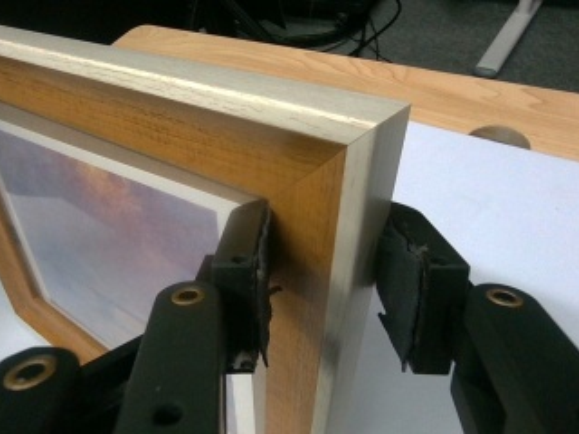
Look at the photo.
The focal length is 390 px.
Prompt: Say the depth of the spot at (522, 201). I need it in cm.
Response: The spot at (522, 201) sits about 26.8 cm away.

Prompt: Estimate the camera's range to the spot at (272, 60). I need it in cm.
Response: I'd say 47.0 cm.

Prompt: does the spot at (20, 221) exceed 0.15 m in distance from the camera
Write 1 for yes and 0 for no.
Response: 1

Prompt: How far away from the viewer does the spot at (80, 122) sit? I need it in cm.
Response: Looks like 14.2 cm.

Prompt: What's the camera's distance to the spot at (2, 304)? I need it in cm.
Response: Its depth is about 30.6 cm.

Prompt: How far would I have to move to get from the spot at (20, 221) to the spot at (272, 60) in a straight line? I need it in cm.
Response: The distance is about 34.2 cm.

